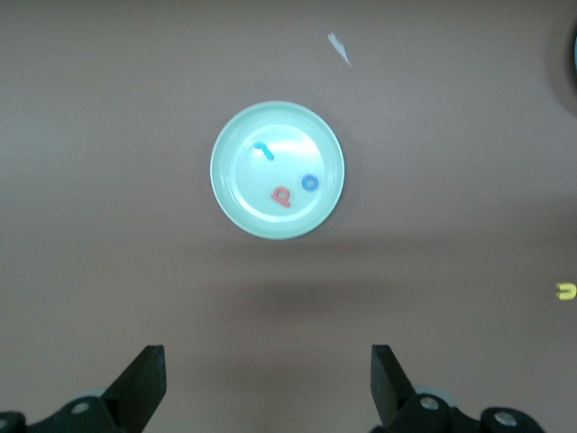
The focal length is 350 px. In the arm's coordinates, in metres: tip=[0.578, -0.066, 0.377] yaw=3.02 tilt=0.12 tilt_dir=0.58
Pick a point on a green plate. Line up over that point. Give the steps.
Green plate: at (277, 162)
Going straight down, the gripper lands at: (306, 222)
Offset right in the image: about -0.045 m
Offset up in the image: about 0.088 m
Image right, in the arm's axes = (cos(yaw), sin(yaw)) = (cos(3.02), sin(3.02)) = (-0.993, 0.121)
Image up, in the arm's axes = (-sin(yaw), cos(yaw)) = (-0.121, -0.993)
Move = offset right * image right + offset up * image up = -0.045 * (-0.993, 0.121) + 0.088 * (-0.121, -0.993) = (0.034, -0.093) m
Target = tip + move = (0.578, -0.066) + (0.034, -0.093) = (0.612, -0.159) m
Distance to move = sqrt(0.034^2 + (-0.093)^2) = 0.099 m
Lined up already (within 0.02 m)? 0.099 >= 0.02, so no
